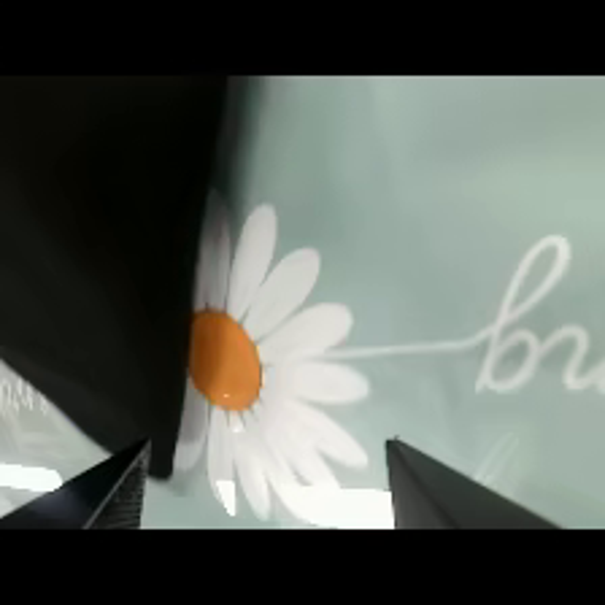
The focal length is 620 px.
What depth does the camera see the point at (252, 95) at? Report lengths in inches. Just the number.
7.5
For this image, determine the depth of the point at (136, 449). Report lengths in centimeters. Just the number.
18.3
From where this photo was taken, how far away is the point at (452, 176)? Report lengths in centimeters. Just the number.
16.0
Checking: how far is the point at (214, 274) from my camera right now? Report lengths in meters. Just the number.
0.227
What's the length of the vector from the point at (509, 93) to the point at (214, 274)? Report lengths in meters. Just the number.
0.116
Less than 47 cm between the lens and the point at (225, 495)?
Yes.
